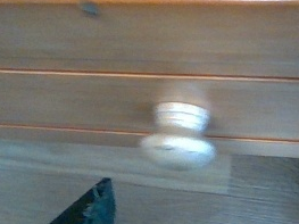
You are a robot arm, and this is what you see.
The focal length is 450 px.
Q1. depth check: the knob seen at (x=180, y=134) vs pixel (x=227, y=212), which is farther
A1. pixel (x=227, y=212)

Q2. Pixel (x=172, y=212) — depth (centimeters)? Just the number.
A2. 49.2

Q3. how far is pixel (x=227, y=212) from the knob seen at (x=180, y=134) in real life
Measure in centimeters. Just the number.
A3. 34.6

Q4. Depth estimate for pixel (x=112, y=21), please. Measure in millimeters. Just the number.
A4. 104

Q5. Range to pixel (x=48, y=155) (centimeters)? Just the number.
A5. 56.2

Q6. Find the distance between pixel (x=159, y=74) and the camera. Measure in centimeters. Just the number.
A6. 13.0

